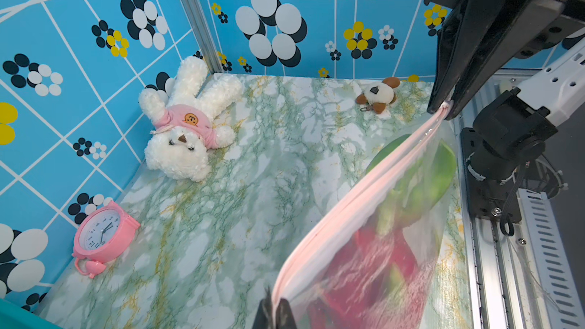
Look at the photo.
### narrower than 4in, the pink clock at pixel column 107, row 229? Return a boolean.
False

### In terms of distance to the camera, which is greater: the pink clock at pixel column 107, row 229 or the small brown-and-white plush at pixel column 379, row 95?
The small brown-and-white plush is further.

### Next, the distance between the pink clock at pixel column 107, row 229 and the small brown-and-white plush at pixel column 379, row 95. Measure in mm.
Straight line: 678mm.

